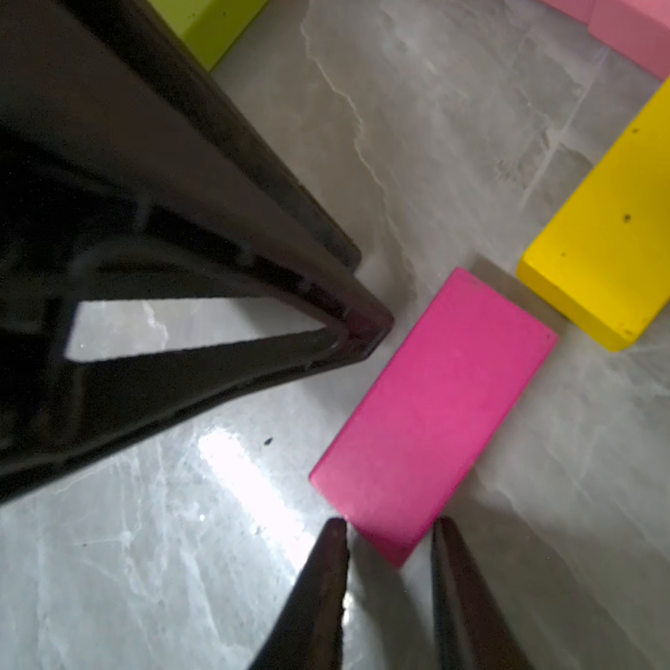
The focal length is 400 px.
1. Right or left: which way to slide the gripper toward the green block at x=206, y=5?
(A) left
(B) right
A
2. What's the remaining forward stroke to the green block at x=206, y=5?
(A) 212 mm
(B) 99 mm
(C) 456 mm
B
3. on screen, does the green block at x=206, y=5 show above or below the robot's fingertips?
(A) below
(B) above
B
